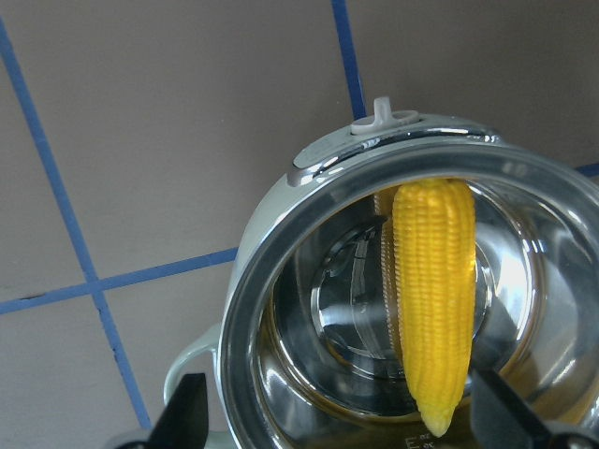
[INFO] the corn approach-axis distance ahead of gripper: 9.7 cm
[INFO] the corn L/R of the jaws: right
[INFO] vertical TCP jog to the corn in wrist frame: up by 0.4 cm
